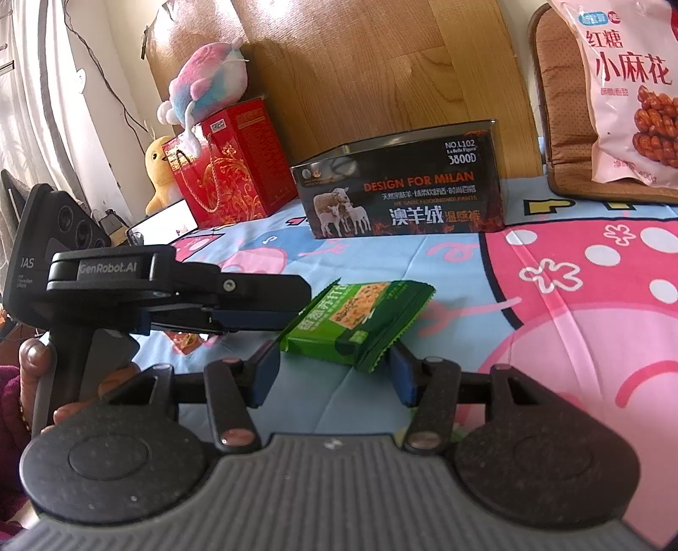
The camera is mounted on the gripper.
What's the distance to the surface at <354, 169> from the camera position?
~27.8 cm

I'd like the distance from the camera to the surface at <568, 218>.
~21.4 cm

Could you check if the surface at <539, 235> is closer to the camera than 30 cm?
yes

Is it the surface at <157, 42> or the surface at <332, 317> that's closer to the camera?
the surface at <332, 317>

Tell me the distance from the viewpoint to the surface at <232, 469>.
~4.8 cm

